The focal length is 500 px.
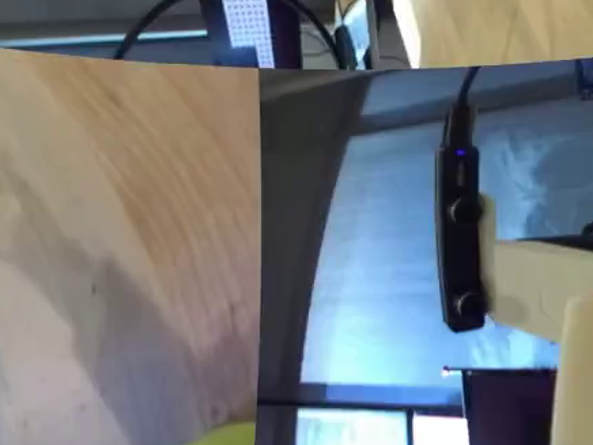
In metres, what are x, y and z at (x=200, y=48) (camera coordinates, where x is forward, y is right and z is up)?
(2.734, -0.508, 0.936)

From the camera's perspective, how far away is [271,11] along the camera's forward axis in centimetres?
173.7

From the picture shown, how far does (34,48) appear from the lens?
2.69m

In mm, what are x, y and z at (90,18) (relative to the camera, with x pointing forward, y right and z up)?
(2647, -1039, 1040)

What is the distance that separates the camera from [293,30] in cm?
180.6

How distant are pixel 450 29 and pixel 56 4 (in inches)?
105.43

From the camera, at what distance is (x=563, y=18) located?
11.26 inches

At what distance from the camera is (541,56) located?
31.5cm

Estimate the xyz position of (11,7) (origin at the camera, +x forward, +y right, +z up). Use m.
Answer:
(2.610, -1.397, 1.064)

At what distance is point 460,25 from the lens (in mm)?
457

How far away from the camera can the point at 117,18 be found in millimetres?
2656

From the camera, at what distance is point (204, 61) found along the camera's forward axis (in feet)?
8.99

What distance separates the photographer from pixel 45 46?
2.68 m
